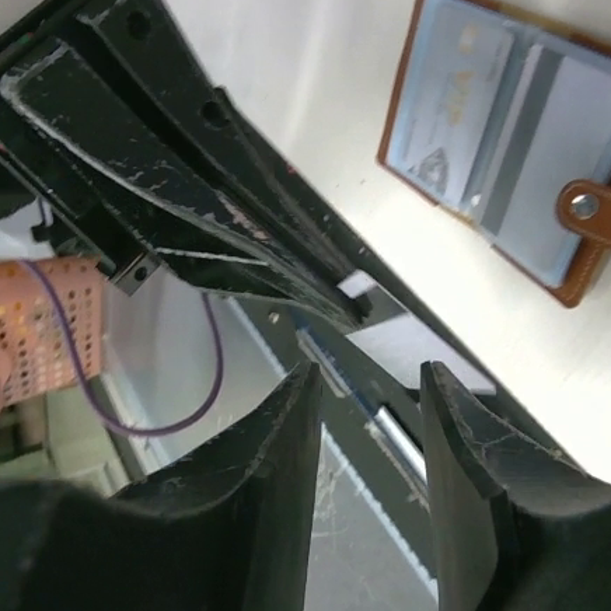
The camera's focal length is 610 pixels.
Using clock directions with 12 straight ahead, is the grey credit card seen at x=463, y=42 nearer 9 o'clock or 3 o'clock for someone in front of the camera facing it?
9 o'clock
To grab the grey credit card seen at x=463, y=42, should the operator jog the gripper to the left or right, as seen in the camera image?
right
